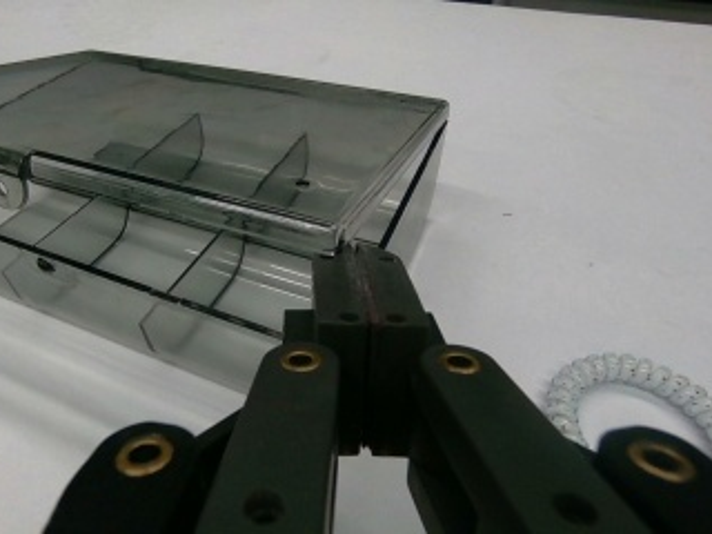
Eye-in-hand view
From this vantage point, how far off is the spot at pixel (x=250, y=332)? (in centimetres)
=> 11.4
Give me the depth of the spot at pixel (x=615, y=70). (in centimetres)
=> 34.1
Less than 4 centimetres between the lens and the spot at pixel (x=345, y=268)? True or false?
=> False.
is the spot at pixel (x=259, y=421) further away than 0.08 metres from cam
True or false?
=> False.
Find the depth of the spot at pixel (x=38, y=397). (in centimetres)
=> 14.6
